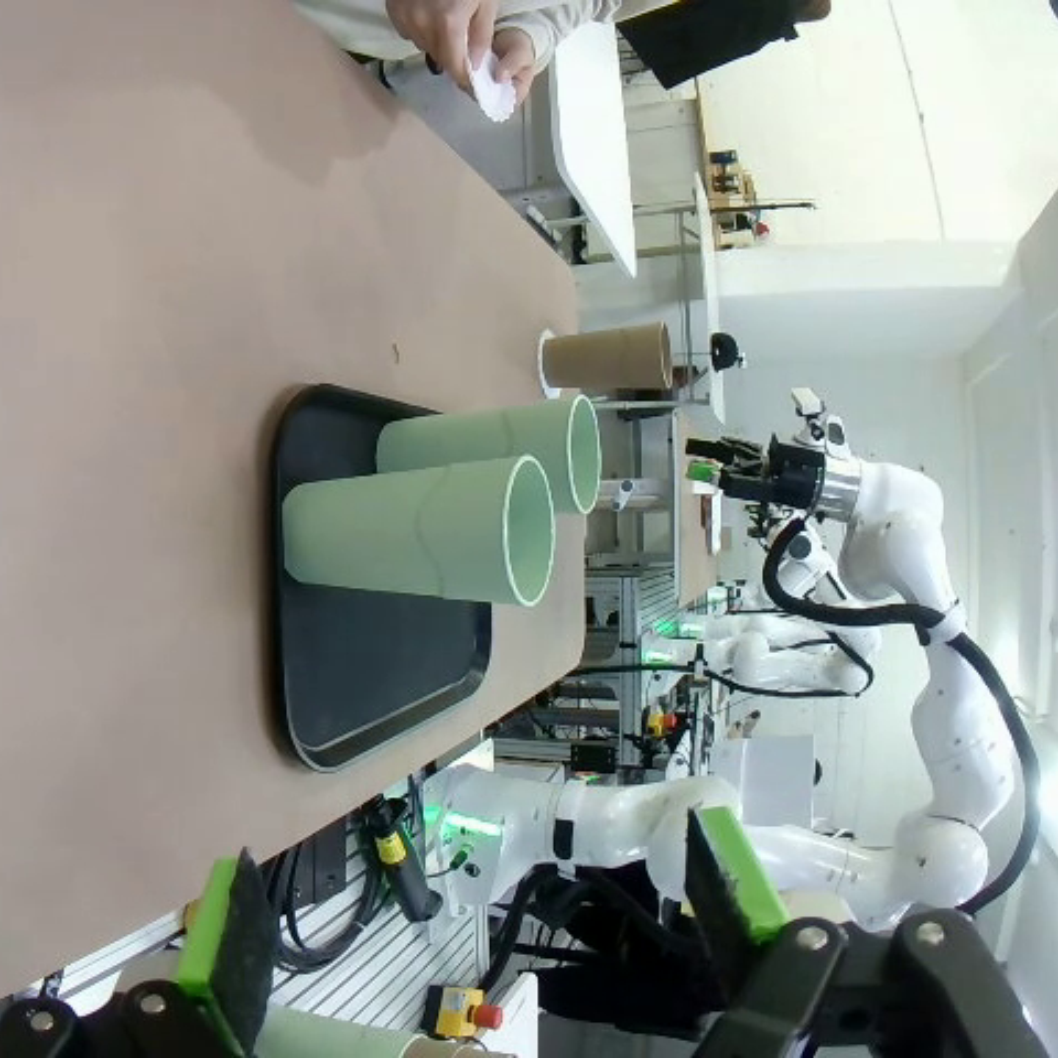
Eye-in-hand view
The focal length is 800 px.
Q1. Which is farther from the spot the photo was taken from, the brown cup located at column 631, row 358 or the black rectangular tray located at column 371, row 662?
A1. the brown cup

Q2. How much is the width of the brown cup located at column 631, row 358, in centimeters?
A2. 7.6 centimetres

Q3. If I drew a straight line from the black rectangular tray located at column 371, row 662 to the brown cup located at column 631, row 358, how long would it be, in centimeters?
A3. 54.3 centimetres

